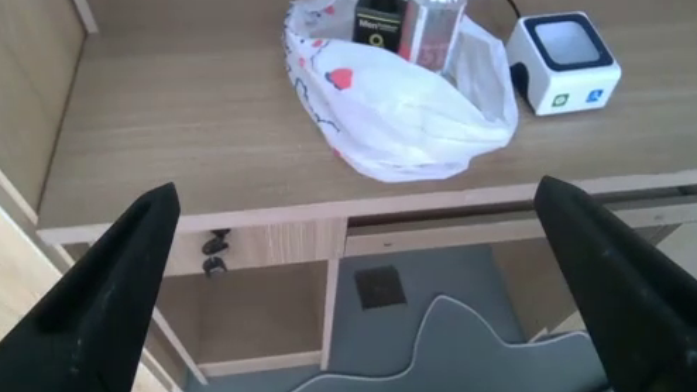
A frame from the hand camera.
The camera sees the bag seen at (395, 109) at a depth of 43.5 centimetres.
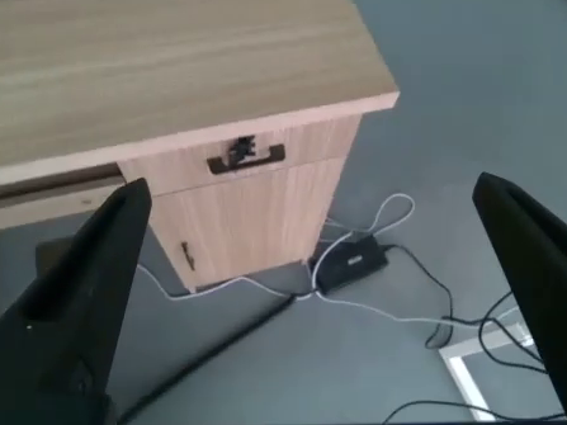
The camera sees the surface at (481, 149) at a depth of 142.6 centimetres.
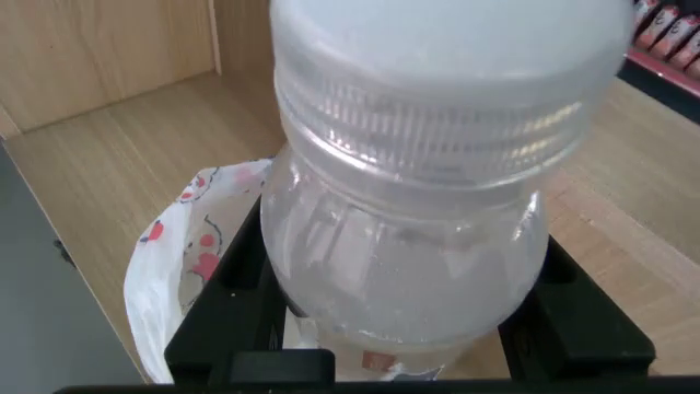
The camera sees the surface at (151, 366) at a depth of 29.8 centimetres.
